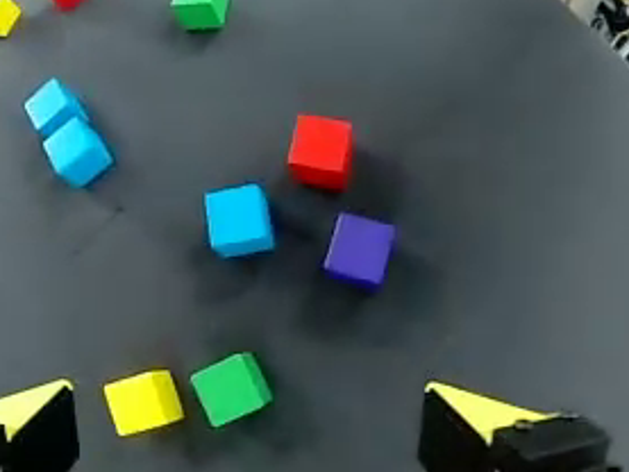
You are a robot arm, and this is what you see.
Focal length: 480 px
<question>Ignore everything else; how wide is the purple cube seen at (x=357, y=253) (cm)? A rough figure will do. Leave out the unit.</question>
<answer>3</answer>
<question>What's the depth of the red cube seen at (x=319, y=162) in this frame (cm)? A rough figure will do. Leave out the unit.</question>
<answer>25</answer>
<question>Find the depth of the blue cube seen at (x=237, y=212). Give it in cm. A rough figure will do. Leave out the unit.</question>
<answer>26</answer>
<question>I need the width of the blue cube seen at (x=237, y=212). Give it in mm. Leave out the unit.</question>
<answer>34</answer>
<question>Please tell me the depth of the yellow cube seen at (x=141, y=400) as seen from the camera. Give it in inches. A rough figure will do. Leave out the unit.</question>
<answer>9</answer>
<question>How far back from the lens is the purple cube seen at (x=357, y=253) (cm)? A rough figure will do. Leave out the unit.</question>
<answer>23</answer>
